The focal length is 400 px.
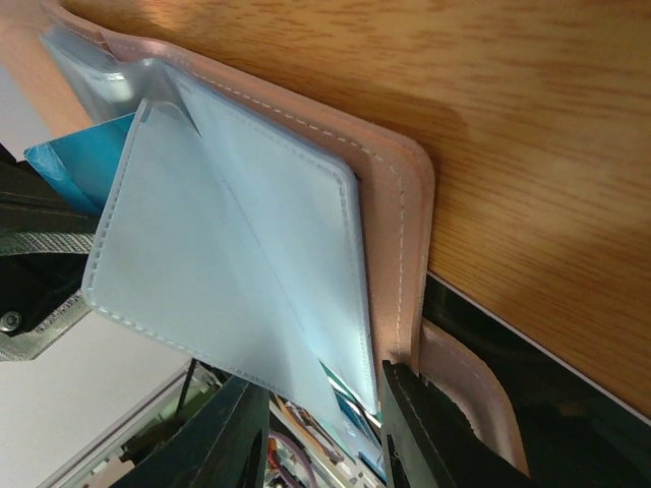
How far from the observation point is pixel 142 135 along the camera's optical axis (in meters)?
0.088

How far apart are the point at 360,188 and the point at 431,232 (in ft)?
0.045

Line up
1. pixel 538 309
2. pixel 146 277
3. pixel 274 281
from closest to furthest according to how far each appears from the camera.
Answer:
1. pixel 538 309
2. pixel 146 277
3. pixel 274 281

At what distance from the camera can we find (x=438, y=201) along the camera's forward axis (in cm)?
5.9

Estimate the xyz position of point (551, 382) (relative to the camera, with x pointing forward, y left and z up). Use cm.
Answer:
(6.4, -3.7, -2.3)

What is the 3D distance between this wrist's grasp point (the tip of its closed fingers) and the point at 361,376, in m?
0.013

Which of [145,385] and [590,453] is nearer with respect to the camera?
[590,453]

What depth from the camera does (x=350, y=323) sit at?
8.8 centimetres

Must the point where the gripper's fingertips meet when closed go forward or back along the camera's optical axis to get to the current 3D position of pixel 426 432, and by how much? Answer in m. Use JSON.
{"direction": "back", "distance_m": 0.033}

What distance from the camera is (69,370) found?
0.674 metres

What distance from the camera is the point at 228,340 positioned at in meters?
0.091

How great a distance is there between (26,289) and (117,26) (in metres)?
0.098

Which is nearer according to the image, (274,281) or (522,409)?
(522,409)

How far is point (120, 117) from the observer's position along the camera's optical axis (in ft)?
0.337

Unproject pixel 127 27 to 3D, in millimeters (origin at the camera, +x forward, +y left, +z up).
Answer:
(105, 52, 57)

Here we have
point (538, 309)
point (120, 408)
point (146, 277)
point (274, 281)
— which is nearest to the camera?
point (538, 309)

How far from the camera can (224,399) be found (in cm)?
7.3

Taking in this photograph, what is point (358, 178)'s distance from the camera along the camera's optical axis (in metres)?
0.060

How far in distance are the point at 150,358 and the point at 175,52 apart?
81.0 centimetres

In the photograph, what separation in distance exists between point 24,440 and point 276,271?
820mm

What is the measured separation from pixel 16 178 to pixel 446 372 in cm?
14.2

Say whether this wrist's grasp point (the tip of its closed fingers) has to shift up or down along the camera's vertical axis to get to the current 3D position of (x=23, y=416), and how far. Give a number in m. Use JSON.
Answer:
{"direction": "down", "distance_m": 0.255}

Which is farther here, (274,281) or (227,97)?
(274,281)

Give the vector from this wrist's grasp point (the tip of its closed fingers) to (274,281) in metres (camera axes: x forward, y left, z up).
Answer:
(0.011, 0.013, 0.023)

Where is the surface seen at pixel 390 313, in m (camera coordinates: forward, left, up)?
(0.078, -0.013, -0.014)

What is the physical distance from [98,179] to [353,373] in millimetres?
89

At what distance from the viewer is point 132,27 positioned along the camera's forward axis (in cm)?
10.2
